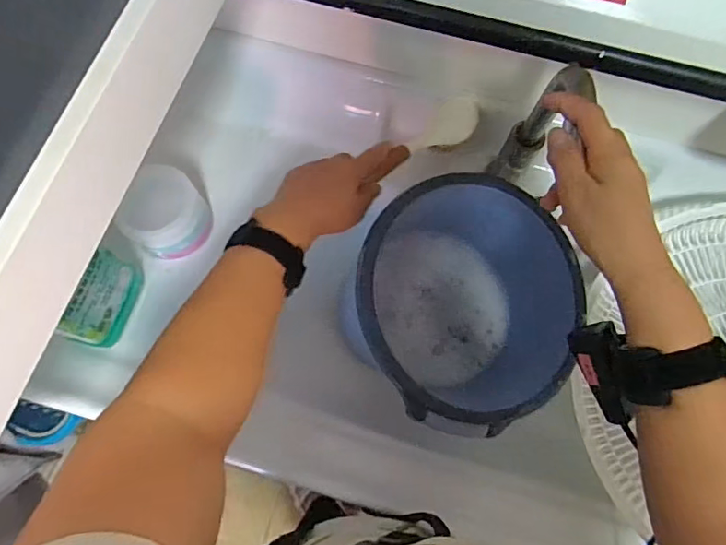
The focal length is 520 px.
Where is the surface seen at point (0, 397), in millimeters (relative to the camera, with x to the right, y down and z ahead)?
(-181, 62, 270)

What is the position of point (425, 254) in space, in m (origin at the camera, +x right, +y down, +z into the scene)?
(0.077, -0.023, 0.641)

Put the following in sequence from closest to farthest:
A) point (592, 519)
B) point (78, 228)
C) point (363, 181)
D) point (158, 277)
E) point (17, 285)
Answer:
point (17, 285) → point (78, 228) → point (363, 181) → point (592, 519) → point (158, 277)

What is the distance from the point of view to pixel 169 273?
0.64m

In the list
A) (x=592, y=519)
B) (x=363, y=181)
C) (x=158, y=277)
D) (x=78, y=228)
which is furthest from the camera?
(x=158, y=277)

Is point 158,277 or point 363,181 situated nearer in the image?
point 363,181

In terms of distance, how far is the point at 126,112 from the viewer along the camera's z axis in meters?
0.29

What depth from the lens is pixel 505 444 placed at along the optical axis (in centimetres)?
59.5

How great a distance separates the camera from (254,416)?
60.3 centimetres

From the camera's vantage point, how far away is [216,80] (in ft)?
2.06

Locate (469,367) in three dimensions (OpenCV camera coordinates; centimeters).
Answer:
(12.5, 10.9, 61.4)

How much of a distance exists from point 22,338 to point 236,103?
44.6cm

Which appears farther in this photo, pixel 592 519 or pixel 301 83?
pixel 301 83

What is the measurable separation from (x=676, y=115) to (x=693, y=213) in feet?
0.35

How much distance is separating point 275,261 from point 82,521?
0.21m

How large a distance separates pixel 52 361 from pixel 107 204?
36.0cm

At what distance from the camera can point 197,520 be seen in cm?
31.4

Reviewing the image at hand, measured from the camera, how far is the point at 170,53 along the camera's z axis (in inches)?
12.17

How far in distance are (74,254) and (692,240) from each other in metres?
0.60

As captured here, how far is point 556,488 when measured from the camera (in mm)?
571

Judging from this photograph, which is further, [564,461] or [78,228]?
[564,461]

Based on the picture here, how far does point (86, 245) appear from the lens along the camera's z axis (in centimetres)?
29.5

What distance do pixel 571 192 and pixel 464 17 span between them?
154mm
